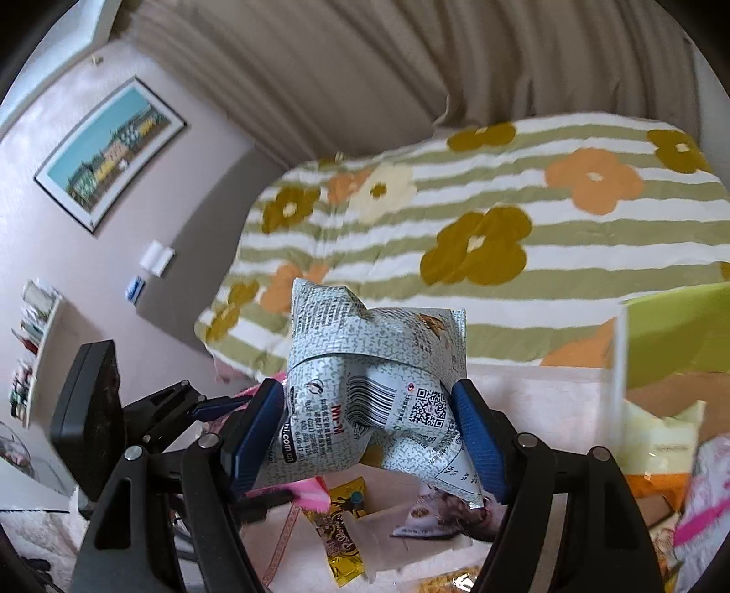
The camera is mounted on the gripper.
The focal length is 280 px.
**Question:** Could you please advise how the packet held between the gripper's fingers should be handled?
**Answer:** Grip it gently so that the packaging doesn't burst and the contents aren't crushed.

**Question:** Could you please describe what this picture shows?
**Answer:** A black gripper holds a newspaper-patterned packet above a pale surface with other colourful packets, with a flowery striped cover, a beige curtain and a framed picture on the wall behind.

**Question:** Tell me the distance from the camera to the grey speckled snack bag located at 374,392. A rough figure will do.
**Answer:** The estimated depth of the grey speckled snack bag located at 374,392 from the camera is 93 mm.

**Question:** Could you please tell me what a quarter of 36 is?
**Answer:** A quarter of 36 is 9.

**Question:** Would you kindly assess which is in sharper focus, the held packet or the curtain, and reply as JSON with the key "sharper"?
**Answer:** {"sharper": "held packet"}

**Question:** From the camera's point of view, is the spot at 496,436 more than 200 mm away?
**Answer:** No.

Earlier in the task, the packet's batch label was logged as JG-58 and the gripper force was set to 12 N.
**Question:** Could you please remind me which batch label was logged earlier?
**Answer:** The batch label logged earlier was JG-58.

